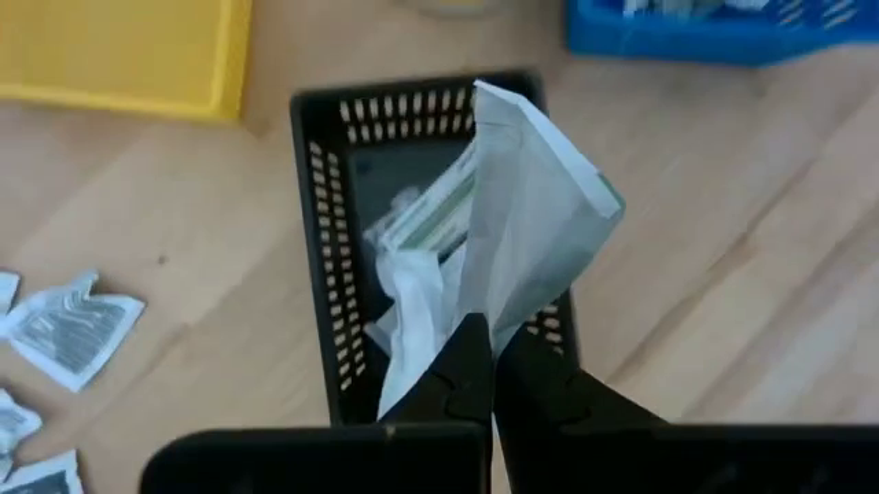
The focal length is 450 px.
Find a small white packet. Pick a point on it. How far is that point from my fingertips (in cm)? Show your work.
Where the fingertips would meet: at (484, 329), depth: about 11.0 cm
Small white packet: at (65, 328), depth: about 22.2 cm
Ahead = object depth - fingertip depth = 22.2 - 11.0 = 11.2 cm
Right of the fingertips: about -20.1 cm
Down from the fingertips: about 2.0 cm
Distance = sqrt(ahead^2 + right^2 + down^2) = sqrt(11.2^2 + (-20.1)^2 + 2.0^2) = 23.1 cm
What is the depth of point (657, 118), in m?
0.254
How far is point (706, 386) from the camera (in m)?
0.255
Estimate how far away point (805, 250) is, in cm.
25.9
